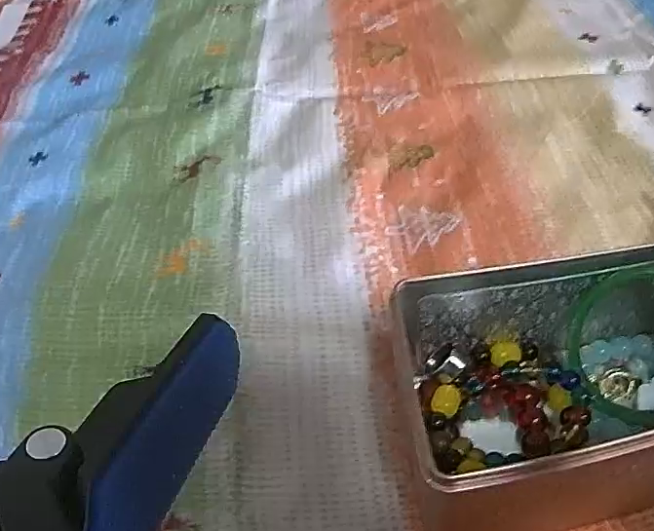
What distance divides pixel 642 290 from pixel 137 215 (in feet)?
0.956

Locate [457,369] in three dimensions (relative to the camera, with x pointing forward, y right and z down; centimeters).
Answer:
(26.2, 5.6, 4.7)

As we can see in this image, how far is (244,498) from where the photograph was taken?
0.240 meters

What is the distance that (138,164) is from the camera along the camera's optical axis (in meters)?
0.402

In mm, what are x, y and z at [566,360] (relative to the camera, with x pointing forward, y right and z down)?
(257, 107, 46)

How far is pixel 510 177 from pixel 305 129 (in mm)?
147

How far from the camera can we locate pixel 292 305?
0.312 meters

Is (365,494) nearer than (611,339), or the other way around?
(365,494)

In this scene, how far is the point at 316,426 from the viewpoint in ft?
0.866

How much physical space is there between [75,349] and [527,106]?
348mm

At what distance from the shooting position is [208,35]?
519 millimetres

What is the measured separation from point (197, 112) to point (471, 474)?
0.345 m

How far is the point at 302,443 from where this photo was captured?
259 millimetres

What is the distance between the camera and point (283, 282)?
1.060ft

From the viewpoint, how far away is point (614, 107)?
40.5 centimetres

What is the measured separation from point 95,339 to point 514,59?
38.3 centimetres

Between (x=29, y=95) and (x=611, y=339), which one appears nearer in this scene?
(x=611, y=339)

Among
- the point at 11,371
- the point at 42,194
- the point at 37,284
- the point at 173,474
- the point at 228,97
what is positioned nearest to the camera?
the point at 173,474

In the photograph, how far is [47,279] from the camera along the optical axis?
13.13 inches

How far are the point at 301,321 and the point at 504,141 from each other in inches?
7.71

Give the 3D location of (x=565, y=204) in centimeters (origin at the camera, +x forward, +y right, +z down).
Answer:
(34.8, 14.7, -3.6)

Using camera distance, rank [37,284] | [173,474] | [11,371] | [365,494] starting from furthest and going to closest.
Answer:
1. [37,284]
2. [11,371]
3. [365,494]
4. [173,474]

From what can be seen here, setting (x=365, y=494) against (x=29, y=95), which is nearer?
(x=365, y=494)
